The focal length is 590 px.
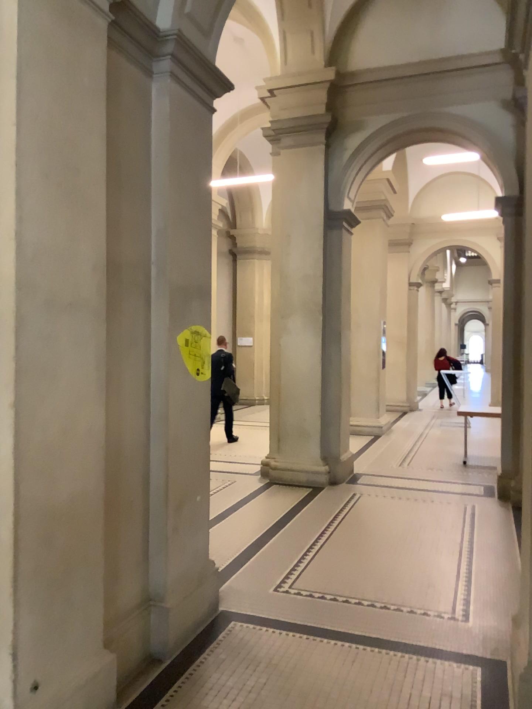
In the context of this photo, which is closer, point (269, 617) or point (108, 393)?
point (108, 393)

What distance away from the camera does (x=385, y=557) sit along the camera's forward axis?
174 inches

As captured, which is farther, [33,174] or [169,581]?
[169,581]

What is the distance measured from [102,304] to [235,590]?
2.24 m

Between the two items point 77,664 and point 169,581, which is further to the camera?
point 169,581

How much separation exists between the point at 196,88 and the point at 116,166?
88cm

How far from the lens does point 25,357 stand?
2074 mm

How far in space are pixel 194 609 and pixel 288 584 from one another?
33.5 inches

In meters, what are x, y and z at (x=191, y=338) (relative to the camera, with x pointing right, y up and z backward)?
(-0.42, 0.05, -3.35)

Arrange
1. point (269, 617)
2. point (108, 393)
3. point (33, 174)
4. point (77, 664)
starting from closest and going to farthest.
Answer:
point (33, 174) → point (77, 664) → point (108, 393) → point (269, 617)

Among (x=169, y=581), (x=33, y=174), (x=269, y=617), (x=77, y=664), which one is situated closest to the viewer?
(x=33, y=174)

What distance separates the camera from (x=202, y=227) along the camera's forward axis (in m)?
3.43

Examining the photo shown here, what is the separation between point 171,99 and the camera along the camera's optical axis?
3.14m

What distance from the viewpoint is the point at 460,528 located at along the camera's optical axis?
4953 mm

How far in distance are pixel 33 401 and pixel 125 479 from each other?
36.8 inches

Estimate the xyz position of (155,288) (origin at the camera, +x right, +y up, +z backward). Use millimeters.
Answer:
(-581, 311, -3113)

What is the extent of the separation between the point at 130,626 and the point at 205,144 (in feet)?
8.66

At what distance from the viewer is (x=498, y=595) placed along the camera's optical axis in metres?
3.77

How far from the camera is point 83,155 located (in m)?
2.40

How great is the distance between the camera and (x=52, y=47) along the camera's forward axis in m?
2.22

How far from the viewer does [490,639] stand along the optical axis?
326 cm

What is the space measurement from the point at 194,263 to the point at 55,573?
1799 millimetres

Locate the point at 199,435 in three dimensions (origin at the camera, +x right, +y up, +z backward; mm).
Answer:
(-385, -519, -3461)
